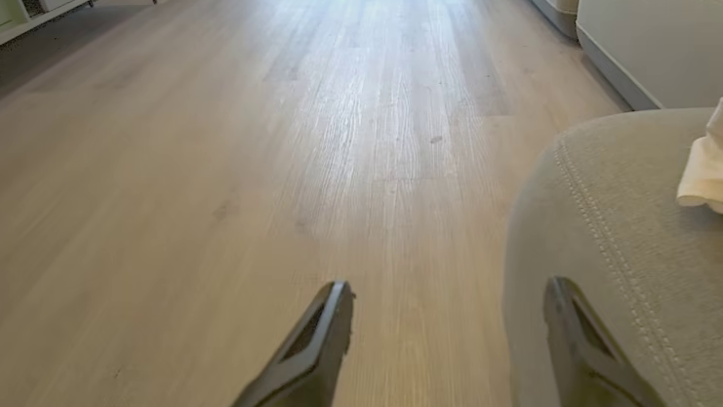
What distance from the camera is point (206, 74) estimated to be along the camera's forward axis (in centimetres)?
165.0

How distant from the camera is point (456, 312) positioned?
2.268 ft

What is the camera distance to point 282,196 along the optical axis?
101.1cm

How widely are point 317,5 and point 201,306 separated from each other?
1881mm

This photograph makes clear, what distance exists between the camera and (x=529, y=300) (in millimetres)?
395

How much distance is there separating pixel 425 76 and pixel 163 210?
847 millimetres

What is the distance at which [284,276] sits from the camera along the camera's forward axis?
2.662 feet

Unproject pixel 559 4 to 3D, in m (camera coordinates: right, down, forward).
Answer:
(0.678, -0.688, 1.577)

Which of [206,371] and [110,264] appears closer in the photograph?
[206,371]

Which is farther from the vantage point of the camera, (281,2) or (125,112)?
(281,2)

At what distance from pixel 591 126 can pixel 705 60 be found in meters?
0.57

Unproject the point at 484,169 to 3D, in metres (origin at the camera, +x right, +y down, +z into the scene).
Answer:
(0.263, -0.073, 1.004)

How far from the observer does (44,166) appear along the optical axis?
1229mm

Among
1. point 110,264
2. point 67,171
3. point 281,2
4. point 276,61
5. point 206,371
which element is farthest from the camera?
point 281,2

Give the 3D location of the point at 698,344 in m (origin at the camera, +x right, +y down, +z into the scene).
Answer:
(0.164, 0.069, 0.209)

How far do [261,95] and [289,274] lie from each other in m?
0.80

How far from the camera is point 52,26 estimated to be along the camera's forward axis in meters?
2.32

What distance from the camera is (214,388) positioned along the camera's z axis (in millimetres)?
650

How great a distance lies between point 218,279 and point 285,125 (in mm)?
565

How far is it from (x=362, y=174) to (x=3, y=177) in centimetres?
82.1

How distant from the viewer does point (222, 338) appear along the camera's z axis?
0.72 metres

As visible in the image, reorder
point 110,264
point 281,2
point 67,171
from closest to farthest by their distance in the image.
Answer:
point 110,264
point 67,171
point 281,2
